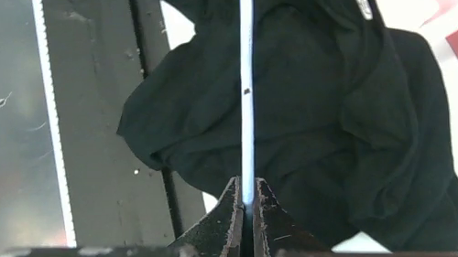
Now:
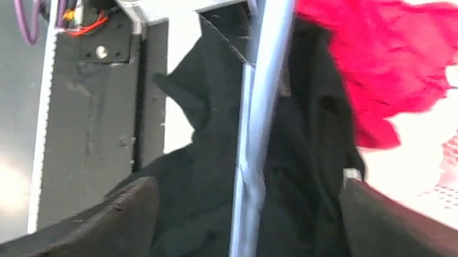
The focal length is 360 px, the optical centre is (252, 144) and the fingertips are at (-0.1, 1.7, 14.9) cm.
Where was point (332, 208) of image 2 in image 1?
[349, 23]
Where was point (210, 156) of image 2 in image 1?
[217, 33]
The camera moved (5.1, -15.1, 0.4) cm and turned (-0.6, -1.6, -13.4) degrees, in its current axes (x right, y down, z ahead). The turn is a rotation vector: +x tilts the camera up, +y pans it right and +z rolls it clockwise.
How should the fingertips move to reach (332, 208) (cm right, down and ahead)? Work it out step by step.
In image 1: (349, 23)
Lens distortion: small
Without the rotation = (349, 23) rotated by (0.6, 1.6, 13.4) degrees = (386, 45)
Parallax in y = 45 − 208 = -163 px
Pixels from centre = 45 − 144 = -99 px
Depth = (focal length × move down − pixels from centre × move ahead) ÷ parallax = (360 × (-15.1) − (-99) × 0.4) ÷ (-163) = (-5436 − (-39.6)) ÷ (-163) = -5396.4 ÷ (-163) = 33.1 cm
Right of the camera = (x − centre x) × depth ÷ focal length = (332 − 252) × 33.1 ÷ 360 = 7.4 cm
Down from the camera = (y − centre y) × depth ÷ focal length = (208 − 144) × 33.1 ÷ 360 = 5.9 cm
Offset = (right, down, depth) − fingertips = (7.4, 5.9, 33.1) − (-0.1, 1.7, 14.9) = (7.5, 4.2, 18.2) cm
Is that point where the fingertips would close? no
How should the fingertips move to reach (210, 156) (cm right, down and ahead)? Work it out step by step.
In image 1: (217, 33)
Lens distortion: small
Without the rotation = (217, 33) rotated by (0.6, 1.6, 13.4) degrees = (254, 25)
Parallax in y = 25 − 156 = -131 px
Pixels from centre = 25 − 144 = -119 px
Depth = (focal length × move down − pixels from centre × move ahead) ÷ parallax = (360 × (-15.1) − (-119) × 0.4) ÷ (-131) = (-5436 − (-47.6)) ÷ (-131) = -5388.4 ÷ (-131) = 41.1 cm
Right of the camera = (x − centre x) × depth ÷ focal length = (210 − 252) × 41.1 ÷ 360 = -4.8 cm
Down from the camera = (y − centre y) × depth ÷ focal length = (156 − 144) × 41.1 ÷ 360 = 1.4 cm
Offset = (right, down, depth) − fingertips = (-4.8, 1.4, 41.1) − (-0.1, 1.7, 14.9) = (-4.7, -0.3, 26.2) cm
Is that point where the fingertips would close? no
